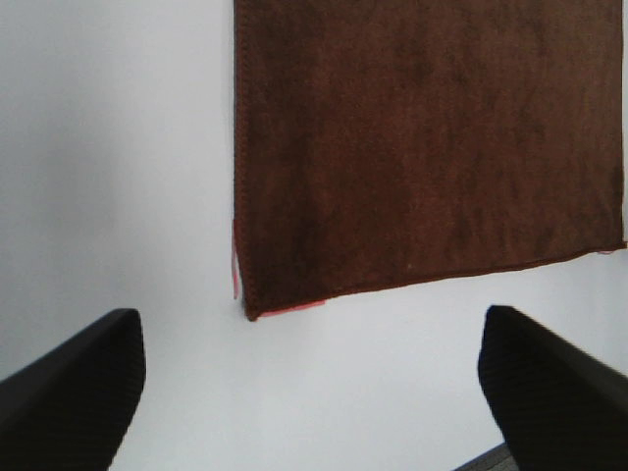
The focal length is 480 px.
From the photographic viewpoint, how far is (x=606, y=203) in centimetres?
37.7

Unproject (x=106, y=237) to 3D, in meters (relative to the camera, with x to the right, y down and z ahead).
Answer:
(-0.068, 0.008, 0.161)

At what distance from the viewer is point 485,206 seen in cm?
28.4

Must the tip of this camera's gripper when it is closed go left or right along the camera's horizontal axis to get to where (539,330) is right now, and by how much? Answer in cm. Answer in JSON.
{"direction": "right", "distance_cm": 4.8}

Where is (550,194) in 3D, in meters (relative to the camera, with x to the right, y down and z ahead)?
(0.160, -0.013, 0.327)

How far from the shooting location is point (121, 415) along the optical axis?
0.11 meters

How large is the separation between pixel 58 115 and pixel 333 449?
177 millimetres

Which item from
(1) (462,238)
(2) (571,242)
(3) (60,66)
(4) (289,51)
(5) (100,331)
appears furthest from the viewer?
(2) (571,242)

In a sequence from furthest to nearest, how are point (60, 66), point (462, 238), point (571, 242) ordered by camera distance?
point (571, 242), point (462, 238), point (60, 66)

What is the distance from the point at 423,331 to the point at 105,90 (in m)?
0.19

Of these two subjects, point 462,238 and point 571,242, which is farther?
point 571,242

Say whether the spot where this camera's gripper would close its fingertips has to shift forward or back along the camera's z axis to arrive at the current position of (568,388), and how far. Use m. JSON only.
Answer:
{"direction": "back", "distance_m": 0.035}

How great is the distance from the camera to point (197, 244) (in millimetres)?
180

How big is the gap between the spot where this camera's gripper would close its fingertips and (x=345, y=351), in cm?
10.9

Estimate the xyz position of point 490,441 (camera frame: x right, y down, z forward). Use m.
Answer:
(0.107, 0.137, 0.295)

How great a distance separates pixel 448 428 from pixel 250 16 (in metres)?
0.23

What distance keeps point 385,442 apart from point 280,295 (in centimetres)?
10.1

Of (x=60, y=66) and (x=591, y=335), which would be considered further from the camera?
(x=591, y=335)

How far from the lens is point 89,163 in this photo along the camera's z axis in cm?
15.8

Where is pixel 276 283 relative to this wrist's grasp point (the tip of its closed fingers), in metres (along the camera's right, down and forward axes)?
(-0.015, -0.003, 0.079)

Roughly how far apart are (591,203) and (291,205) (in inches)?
10.49

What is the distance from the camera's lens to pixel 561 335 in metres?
0.34

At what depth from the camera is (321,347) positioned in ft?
0.71

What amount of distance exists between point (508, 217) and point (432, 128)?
0.09 meters

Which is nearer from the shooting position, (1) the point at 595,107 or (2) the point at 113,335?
(2) the point at 113,335

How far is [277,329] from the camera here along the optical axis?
20.1 cm

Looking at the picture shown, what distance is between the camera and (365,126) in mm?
227
